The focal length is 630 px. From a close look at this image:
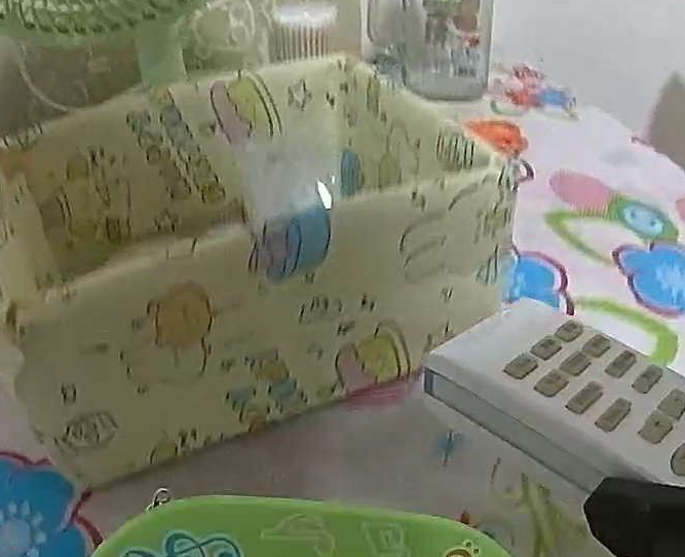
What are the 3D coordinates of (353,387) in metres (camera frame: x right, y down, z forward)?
(0.005, 0.046, 0.266)

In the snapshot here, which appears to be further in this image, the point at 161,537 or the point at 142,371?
the point at 142,371

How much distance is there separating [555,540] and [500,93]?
1.462 feet

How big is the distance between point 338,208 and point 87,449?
0.418ft

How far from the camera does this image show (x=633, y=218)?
0.398 meters

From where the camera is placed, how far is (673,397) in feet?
0.448

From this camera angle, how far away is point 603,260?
358 mm

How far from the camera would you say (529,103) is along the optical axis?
548 millimetres

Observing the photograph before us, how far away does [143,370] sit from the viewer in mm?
209

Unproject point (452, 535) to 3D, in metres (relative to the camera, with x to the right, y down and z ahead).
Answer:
(0.021, 0.047, 0.110)

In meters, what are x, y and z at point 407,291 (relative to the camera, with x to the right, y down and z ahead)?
(0.025, 0.005, 0.242)

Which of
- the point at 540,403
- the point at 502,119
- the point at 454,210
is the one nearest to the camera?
the point at 540,403

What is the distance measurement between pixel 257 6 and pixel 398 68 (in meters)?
0.154

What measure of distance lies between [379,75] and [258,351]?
0.169 meters

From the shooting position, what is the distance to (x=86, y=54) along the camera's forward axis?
537mm

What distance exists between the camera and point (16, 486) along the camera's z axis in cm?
23.9

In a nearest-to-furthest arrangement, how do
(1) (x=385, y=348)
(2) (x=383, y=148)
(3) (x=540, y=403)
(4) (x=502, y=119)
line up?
(3) (x=540, y=403) → (1) (x=385, y=348) → (2) (x=383, y=148) → (4) (x=502, y=119)

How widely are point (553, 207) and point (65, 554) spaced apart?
34.9 centimetres

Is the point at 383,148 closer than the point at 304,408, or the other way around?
the point at 304,408

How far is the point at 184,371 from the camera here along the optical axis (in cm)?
21.7

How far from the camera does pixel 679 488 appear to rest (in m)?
0.104

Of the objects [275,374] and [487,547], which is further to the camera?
[275,374]

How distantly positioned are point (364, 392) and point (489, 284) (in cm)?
7.3
